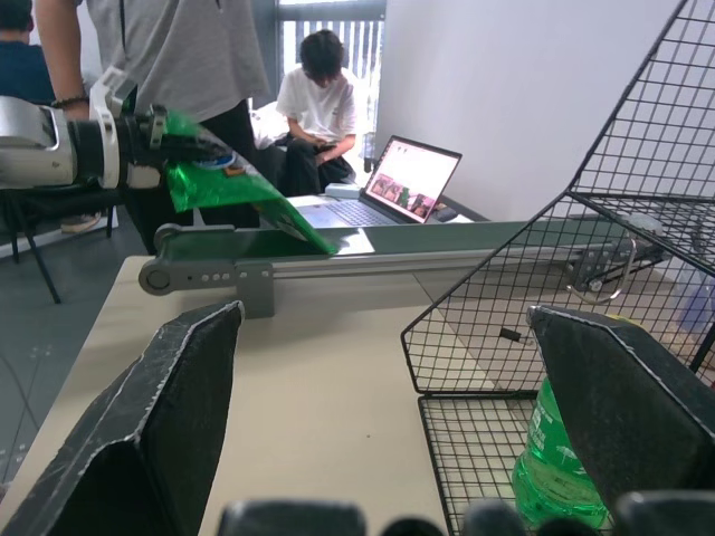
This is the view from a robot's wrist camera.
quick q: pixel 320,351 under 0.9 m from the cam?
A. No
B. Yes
B. Yes
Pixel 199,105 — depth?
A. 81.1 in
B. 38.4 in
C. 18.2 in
B. 38.4 in
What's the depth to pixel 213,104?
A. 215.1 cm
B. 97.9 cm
B. 97.9 cm
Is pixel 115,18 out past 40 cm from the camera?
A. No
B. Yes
B. Yes
